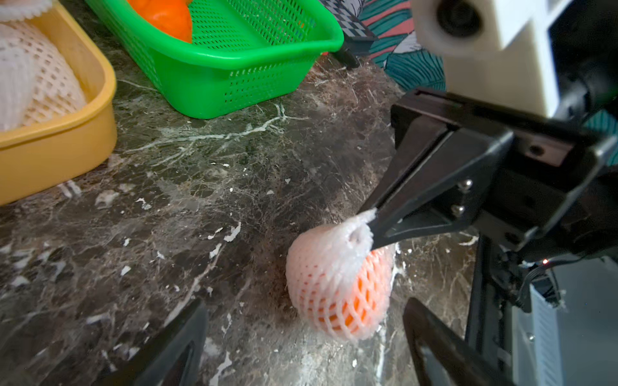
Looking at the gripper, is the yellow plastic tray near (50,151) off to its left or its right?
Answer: Left.
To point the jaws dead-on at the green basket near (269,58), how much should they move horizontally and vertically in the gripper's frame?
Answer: 3.1 cm left, then 9.7 cm up.
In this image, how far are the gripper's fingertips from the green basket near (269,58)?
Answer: Around 19.2 cm.
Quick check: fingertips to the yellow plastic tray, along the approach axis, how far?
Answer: Around 6.5 cm.
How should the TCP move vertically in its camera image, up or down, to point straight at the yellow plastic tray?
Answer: Up.
